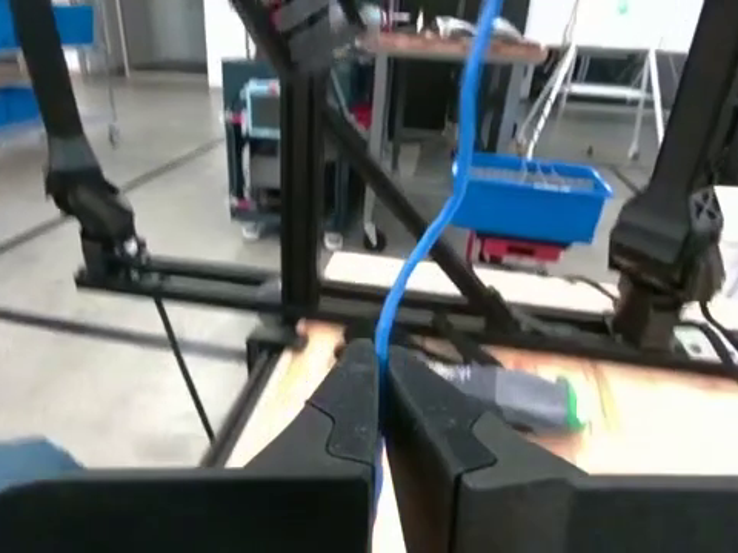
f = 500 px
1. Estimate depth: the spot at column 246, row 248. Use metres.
2.46 metres
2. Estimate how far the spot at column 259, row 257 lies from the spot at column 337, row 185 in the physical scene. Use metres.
0.55 metres
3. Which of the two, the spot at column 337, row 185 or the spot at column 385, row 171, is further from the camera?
the spot at column 337, row 185
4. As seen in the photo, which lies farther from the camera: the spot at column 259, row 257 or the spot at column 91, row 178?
the spot at column 259, row 257
